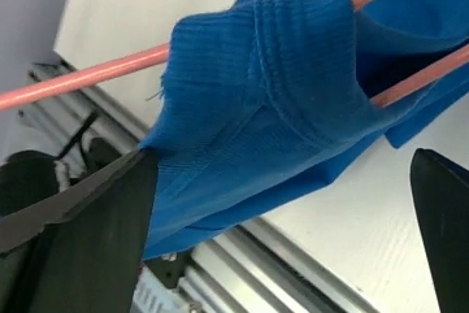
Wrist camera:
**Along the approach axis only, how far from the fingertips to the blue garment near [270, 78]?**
0.5 cm or so.

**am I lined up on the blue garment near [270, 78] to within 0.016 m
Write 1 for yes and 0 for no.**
0

